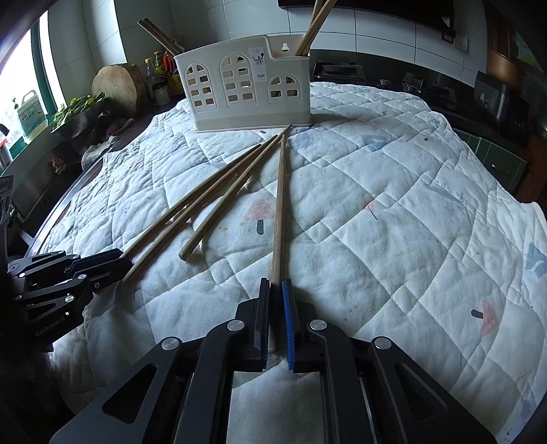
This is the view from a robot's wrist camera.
1. Roughly how far is the holder located at (246, 89) from the cloth located at (376, 204) in the actual scene?
[A] 15.9 cm
[B] 45.2 cm
[C] 31.9 cm
[D] 22.5 cm
D
2. Depth reading at the holder located at (246, 89)?
[A] 23.9 cm
[B] 12.0 cm
A
3. What depth would a depth sensor at the camera report for the stove located at (420, 89)?
[A] 30.1 cm
[B] 93.7 cm
[C] 53.1 cm
[D] 17.0 cm
C
4. Say the depth of the cloth located at (376, 204).
[A] 16.5 cm
[B] 9.0 cm
A
5. Judging from the image, how far is the point at (357, 354) from the stove located at (420, 89)?
[A] 172.7 cm
[B] 313.0 cm
[C] 95.3 cm
C
